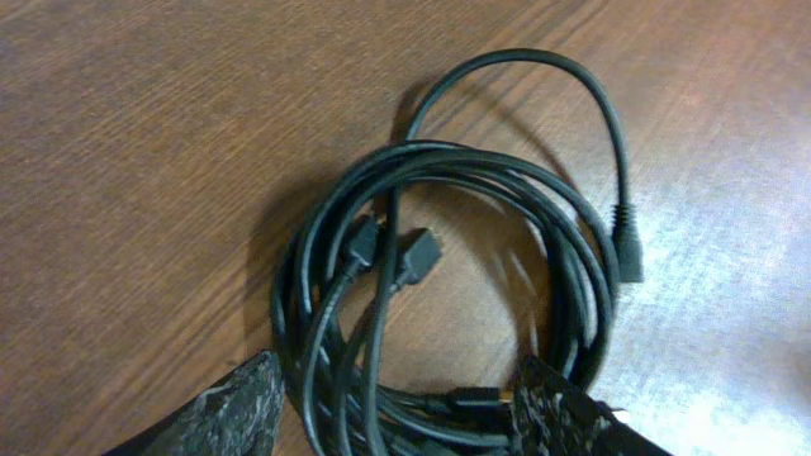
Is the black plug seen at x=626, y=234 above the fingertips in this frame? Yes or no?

Yes

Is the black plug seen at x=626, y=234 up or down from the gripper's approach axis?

Down

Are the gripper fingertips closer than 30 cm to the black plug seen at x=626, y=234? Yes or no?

Yes

